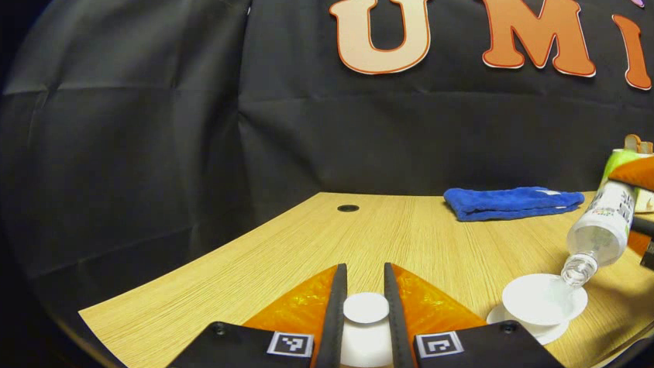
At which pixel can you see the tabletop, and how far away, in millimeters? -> (300,243), 445 mm
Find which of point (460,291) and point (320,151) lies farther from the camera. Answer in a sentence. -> Between point (460,291) and point (320,151), the greater distance from the camera belongs to point (320,151).
